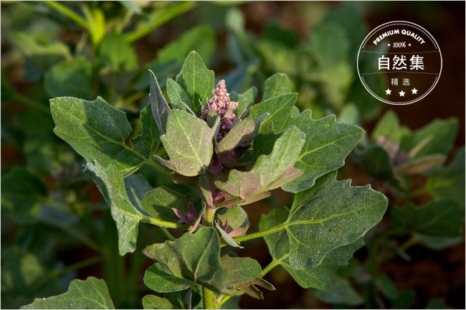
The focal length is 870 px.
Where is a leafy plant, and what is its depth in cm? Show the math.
Position in the image: (222, 184)
Opposite edges: (56, 132), (371, 227)
Apparent size = √((371 - 56)² + (227 - 132)²) = 329 px
True size ≈ 15.7 cm
Depth = focal length × true size / apparent size = 870 × 15.7 / 329 = 41.5 cm
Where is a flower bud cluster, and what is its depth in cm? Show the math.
Position in the image: (221, 109)
Opposite edges: (219, 82), (224, 135)
Apparent size = √((224 - 219)² + (135 - 82)²) = 53 px
True size ≈ 2.5 cm
Depth = focal length × true size / apparent size = 870 × 2.5 / 53 = 41.0 cm
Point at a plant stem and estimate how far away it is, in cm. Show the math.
Position in the image: (260, 233)
Opposite edges: (222, 245), (285, 225)
Apparent size = √((285 - 222)² + (245 - 225)²) = 66 px
True size ≈ 3.2 cm
Depth = focal length × true size / apparent size = 870 × 3.2 / 66 = 42.2 cm
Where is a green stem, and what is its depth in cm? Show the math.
Position in the image: (206, 291)
Opposite edges: (203, 202), (209, 307)
Apparent size = √((209 - 203)² + (307 - 202)²) = 105 px
True size ≈ 5.2 cm
Depth = focal length × true size / apparent size = 870 × 5.2 / 105 = 43.1 cm
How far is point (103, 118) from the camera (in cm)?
42.7
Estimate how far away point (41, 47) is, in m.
0.588
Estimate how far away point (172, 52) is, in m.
0.602
